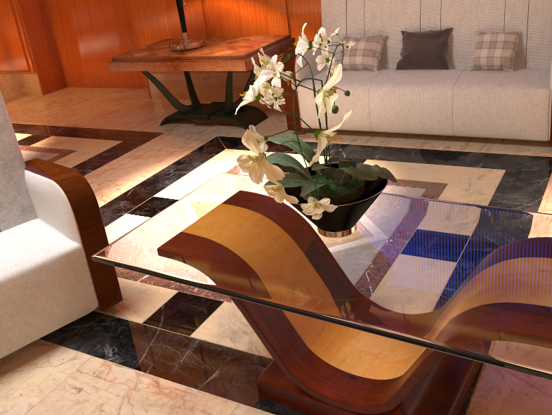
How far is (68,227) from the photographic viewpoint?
2.42m

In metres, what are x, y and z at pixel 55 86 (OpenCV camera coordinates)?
(-2.44, -1.33, 6.78)

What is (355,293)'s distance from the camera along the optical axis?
1630mm

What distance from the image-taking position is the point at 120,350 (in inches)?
92.8

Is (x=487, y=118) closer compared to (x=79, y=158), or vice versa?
(x=487, y=118)

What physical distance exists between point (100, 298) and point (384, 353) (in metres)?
1.17

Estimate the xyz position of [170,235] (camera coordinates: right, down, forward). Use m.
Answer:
(-0.35, 0.09, 2.06)

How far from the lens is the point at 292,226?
2.02 m

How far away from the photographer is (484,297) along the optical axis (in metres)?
1.55

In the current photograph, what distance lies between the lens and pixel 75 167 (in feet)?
14.2

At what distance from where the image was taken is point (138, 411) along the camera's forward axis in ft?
6.72

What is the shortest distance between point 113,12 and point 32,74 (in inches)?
48.1

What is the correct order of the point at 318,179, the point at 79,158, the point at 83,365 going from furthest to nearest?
the point at 79,158 → the point at 83,365 → the point at 318,179

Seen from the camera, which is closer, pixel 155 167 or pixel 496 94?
pixel 496 94

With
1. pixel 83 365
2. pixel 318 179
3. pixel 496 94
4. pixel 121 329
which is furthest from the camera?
pixel 496 94

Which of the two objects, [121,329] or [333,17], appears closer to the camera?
[121,329]

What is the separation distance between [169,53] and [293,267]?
3209mm

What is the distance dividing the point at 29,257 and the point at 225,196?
0.77 metres

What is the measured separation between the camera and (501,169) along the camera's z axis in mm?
3423

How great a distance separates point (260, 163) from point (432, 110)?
2493 mm

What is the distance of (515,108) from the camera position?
3.53 m

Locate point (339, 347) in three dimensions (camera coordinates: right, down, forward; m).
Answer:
(0.21, 0.45, 2.05)

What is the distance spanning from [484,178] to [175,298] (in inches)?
69.9
